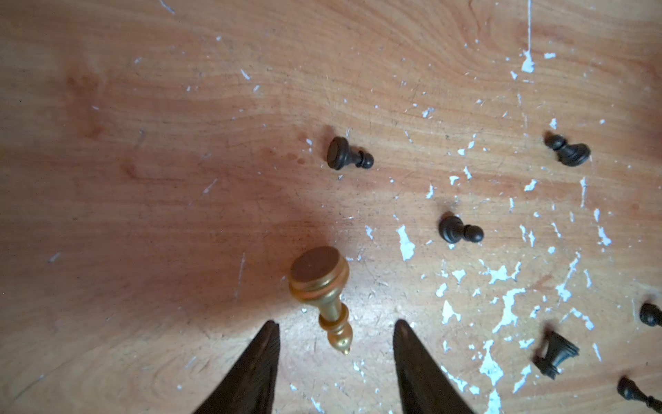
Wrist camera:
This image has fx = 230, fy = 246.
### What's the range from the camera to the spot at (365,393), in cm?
13.8 centimetres

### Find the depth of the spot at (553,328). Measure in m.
0.175 metres

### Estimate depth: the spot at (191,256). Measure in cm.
11.0 centimetres

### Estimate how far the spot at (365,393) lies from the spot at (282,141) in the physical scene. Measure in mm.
144 millimetres

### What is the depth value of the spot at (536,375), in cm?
17.3 centimetres

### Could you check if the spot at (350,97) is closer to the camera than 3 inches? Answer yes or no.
no

